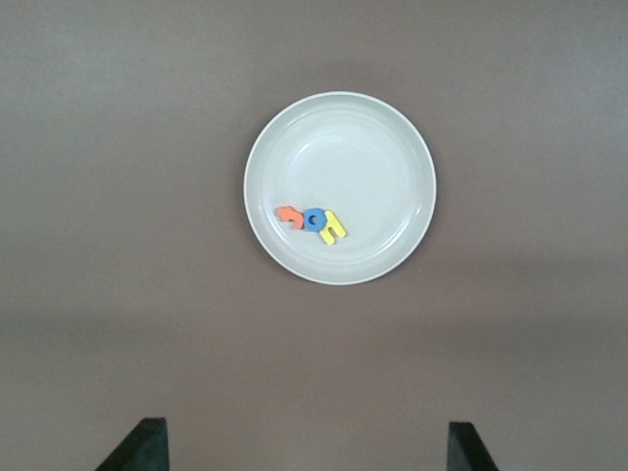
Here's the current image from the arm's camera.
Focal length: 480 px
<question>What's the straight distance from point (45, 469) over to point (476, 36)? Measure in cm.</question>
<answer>70.5 centimetres</answer>
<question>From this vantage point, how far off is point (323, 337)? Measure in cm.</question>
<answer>54.4 centimetres</answer>
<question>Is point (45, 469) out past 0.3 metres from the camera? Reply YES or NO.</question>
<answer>YES</answer>
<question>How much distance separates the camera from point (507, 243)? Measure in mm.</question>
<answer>516 millimetres</answer>
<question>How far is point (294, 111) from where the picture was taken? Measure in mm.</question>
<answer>484 millimetres</answer>
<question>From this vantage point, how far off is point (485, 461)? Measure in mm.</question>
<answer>116 millimetres</answer>
